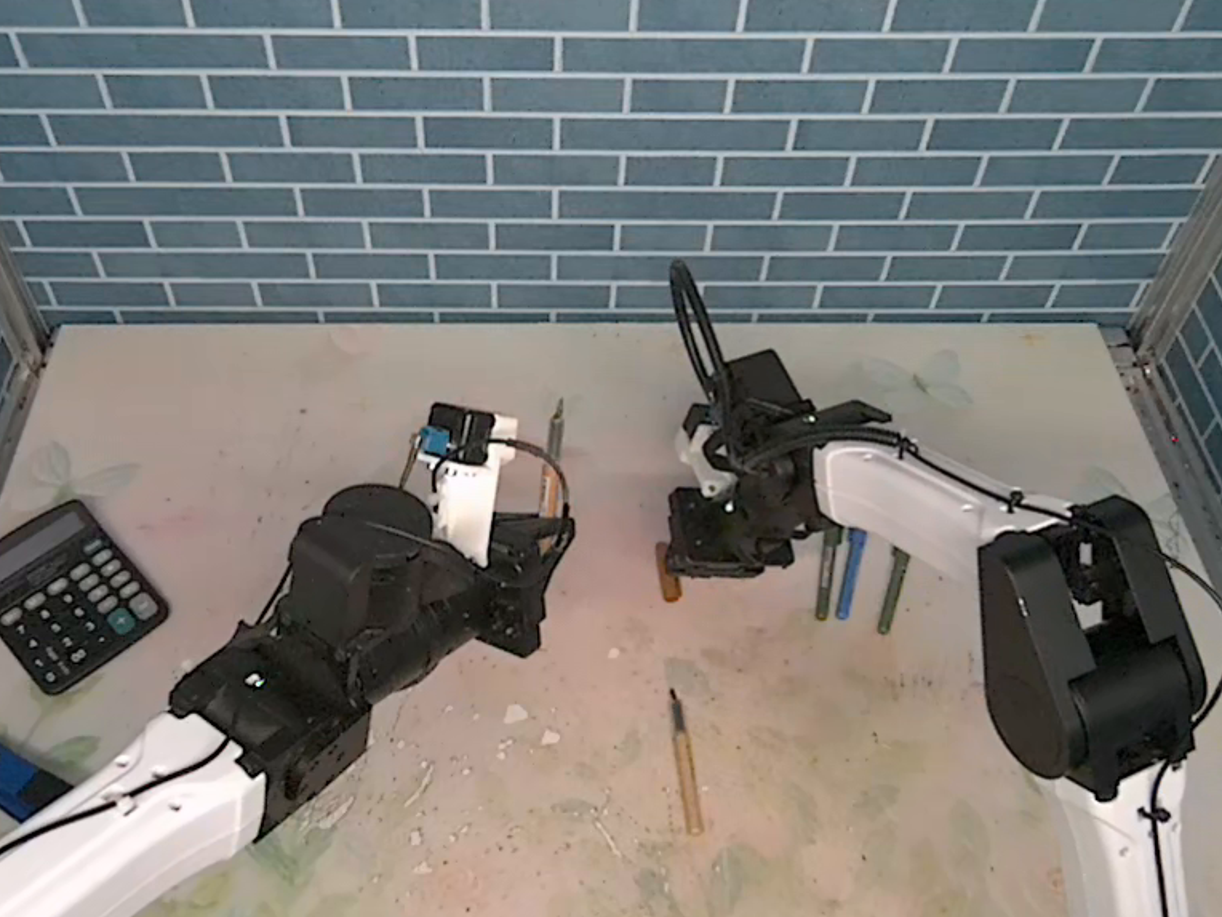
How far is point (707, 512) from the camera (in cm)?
93.6
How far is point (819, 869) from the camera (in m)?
0.886
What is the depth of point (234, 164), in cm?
110.7
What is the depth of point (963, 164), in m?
1.114
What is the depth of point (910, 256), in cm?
119.3
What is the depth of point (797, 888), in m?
0.875
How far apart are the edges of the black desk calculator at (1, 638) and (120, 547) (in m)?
0.121
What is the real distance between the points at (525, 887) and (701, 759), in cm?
17.1
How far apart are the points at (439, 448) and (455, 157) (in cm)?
51.3
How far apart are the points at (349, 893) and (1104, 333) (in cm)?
94.7
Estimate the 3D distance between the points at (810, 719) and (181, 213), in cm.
75.3
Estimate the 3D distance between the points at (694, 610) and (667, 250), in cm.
37.1
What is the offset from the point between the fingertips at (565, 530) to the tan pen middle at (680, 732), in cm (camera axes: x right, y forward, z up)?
9.5, 17.2, -17.6
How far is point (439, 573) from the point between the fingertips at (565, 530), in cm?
12.5
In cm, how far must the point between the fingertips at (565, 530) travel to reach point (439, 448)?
14.5
